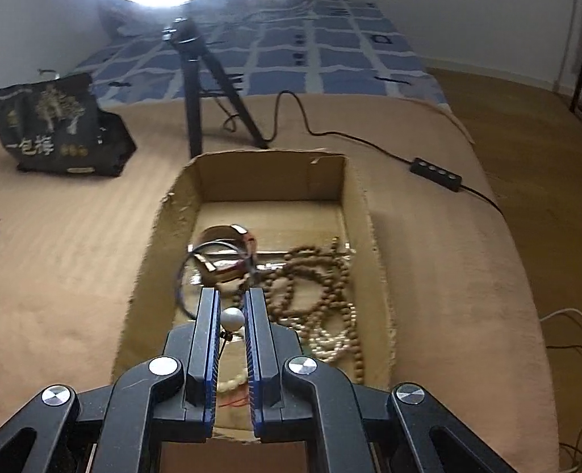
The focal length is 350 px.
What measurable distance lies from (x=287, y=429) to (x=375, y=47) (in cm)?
93.4

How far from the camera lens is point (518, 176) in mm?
949

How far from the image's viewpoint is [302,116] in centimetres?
51.8

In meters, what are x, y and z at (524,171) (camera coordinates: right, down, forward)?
(0.797, -0.193, 0.969)

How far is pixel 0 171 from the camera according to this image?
0.45 m

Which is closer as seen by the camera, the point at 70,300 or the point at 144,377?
the point at 144,377

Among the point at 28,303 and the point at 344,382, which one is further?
the point at 28,303

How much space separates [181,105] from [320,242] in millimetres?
379

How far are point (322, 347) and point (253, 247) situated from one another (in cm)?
10.8

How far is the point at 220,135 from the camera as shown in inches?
19.20

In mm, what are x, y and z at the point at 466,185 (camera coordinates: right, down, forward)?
(231, -61, 412)

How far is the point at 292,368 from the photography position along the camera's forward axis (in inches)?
3.21

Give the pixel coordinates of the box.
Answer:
(359, 195)

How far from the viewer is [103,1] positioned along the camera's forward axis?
864mm

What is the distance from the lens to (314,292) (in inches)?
12.04

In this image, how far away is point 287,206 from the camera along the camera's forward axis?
37.6 centimetres

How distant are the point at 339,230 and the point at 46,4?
1026mm

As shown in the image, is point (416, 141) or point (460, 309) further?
point (416, 141)
